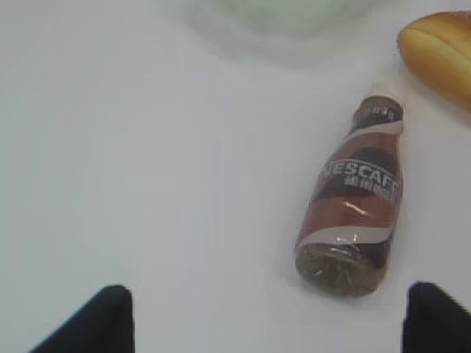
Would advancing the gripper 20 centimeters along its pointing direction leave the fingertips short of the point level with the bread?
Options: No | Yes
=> Yes
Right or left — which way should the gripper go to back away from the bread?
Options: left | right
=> left
